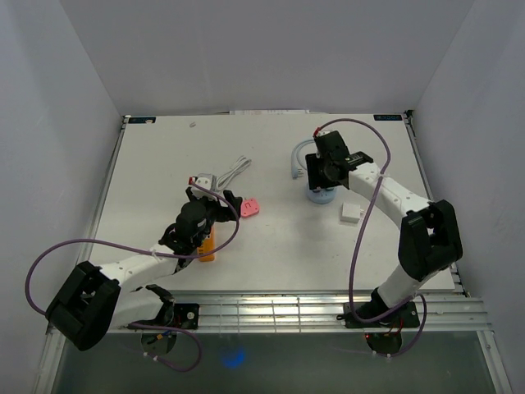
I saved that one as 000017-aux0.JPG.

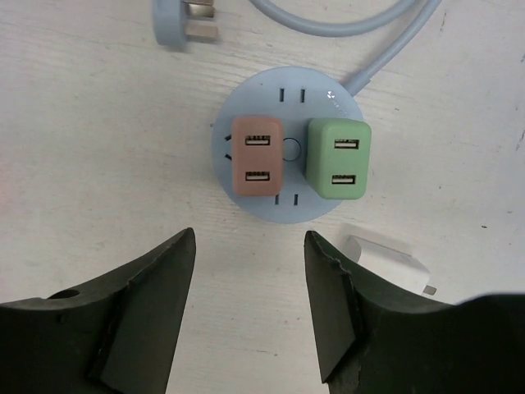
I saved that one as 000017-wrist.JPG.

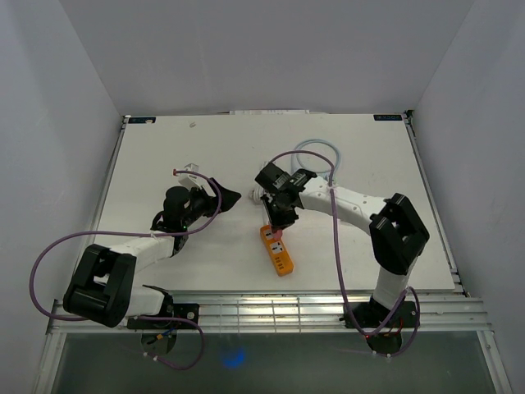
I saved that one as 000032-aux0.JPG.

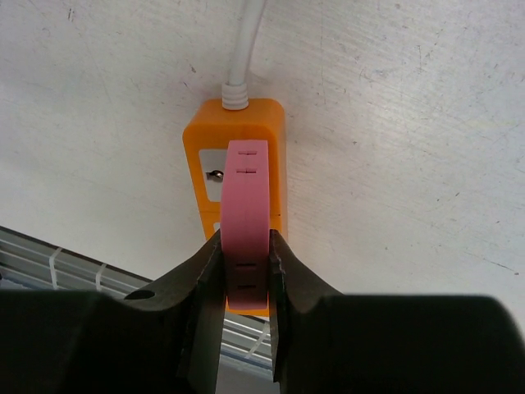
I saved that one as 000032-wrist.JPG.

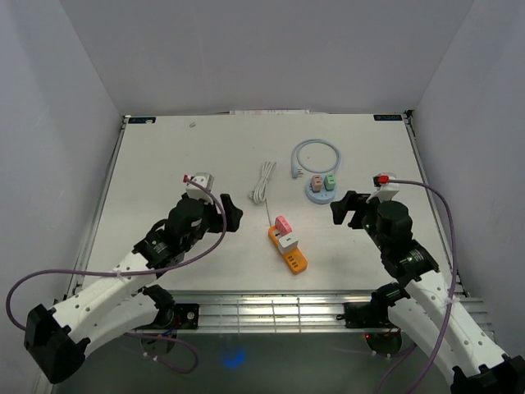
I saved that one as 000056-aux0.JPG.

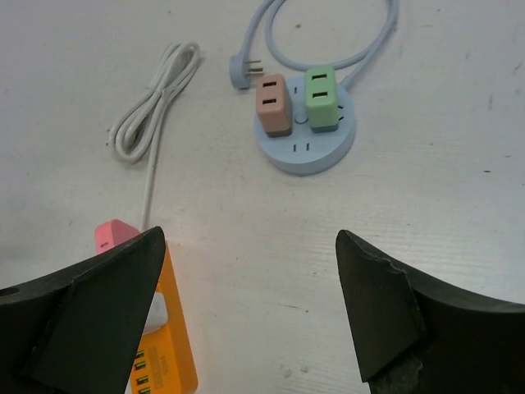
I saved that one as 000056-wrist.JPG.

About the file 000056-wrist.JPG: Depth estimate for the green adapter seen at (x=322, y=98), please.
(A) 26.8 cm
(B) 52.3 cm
A
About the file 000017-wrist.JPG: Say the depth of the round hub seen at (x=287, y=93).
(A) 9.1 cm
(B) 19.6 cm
B
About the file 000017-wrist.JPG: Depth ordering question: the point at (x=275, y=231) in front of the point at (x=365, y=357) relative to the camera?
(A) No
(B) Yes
A
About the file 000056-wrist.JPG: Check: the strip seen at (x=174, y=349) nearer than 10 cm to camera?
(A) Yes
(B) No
B
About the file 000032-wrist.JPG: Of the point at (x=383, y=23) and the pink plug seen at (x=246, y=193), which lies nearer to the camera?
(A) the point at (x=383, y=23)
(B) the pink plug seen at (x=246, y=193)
B
